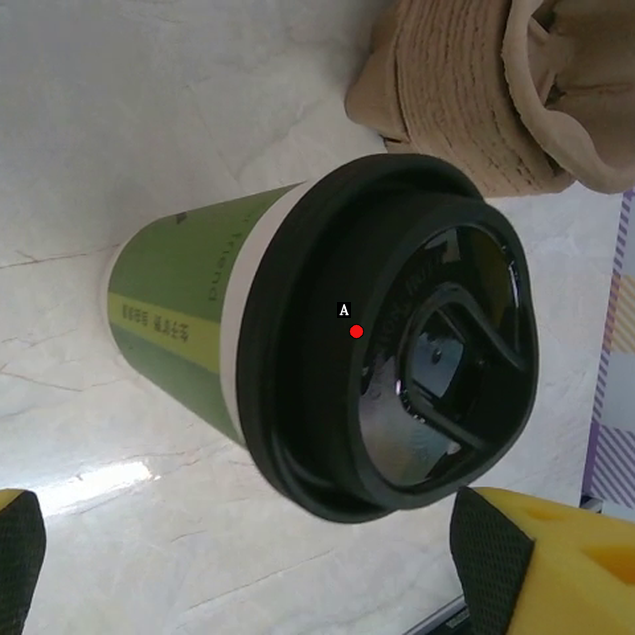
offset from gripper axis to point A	Right: 2.0 cm / up: 2.9 cm.
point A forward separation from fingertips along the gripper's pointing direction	1.6 cm.
